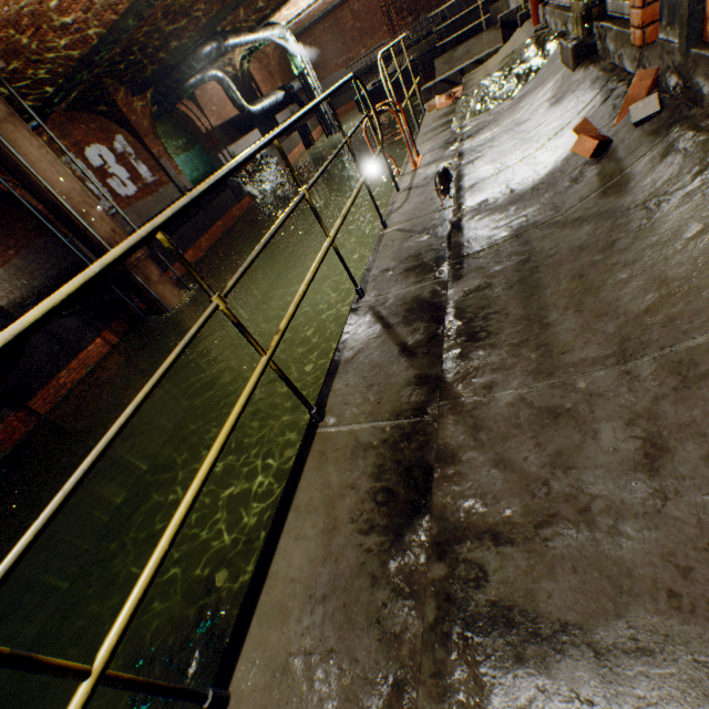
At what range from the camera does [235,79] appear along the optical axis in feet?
68.9

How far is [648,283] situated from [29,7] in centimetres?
1069

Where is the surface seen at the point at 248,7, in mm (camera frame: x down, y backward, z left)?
(-13654, -13938, 4159)

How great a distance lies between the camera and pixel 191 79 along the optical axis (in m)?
15.3

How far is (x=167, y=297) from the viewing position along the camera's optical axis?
10.2m

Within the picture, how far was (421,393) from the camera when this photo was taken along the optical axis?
191 centimetres

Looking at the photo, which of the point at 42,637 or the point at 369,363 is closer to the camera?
the point at 369,363

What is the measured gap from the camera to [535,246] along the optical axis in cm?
210

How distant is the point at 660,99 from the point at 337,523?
2895mm

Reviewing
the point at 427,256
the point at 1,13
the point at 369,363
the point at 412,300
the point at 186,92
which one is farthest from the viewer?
the point at 186,92

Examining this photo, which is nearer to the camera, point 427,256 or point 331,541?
point 331,541

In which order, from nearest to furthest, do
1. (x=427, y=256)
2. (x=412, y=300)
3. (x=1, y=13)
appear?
(x=412, y=300)
(x=427, y=256)
(x=1, y=13)

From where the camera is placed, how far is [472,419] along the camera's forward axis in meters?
1.51

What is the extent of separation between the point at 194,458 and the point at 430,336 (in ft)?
35.3

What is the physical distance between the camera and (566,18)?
13.0ft

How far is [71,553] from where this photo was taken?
877 centimetres

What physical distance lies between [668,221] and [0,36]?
11125mm

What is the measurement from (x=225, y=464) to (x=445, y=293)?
32.3 feet

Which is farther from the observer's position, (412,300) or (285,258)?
(285,258)

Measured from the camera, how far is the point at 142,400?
122 cm

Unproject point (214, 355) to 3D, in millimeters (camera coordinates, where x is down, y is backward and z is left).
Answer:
(17, -11094, 4385)

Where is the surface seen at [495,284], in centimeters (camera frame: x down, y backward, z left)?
(-41, -208, -83)

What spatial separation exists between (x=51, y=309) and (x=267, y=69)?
3107 centimetres
